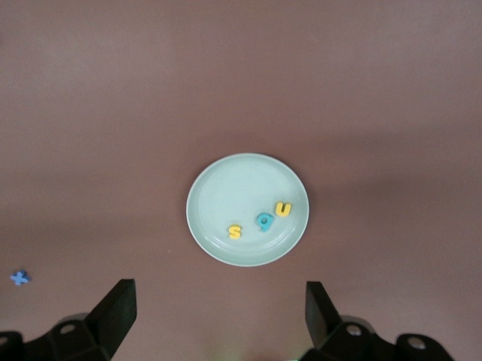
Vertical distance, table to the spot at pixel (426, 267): 0.0cm.
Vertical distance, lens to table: 45.5cm.
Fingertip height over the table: 31.7cm.
